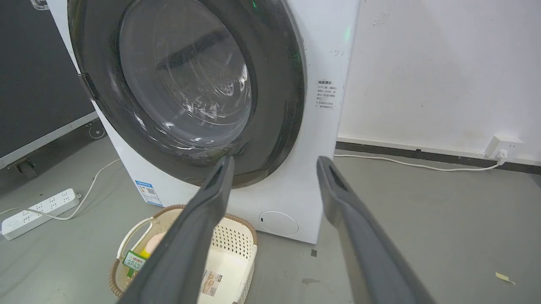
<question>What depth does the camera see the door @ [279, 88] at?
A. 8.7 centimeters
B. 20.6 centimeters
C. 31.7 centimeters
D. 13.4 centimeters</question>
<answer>C</answer>
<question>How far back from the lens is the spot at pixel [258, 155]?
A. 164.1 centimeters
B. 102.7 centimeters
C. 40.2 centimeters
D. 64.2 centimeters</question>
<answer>C</answer>
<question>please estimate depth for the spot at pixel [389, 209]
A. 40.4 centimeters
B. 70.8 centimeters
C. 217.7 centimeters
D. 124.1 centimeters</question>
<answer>B</answer>
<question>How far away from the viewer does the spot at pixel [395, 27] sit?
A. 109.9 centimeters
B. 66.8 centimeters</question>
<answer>B</answer>
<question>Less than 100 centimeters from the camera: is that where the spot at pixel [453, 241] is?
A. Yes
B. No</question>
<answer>A</answer>
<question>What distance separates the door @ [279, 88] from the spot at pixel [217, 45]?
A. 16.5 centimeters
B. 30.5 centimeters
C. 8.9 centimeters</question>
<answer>A</answer>
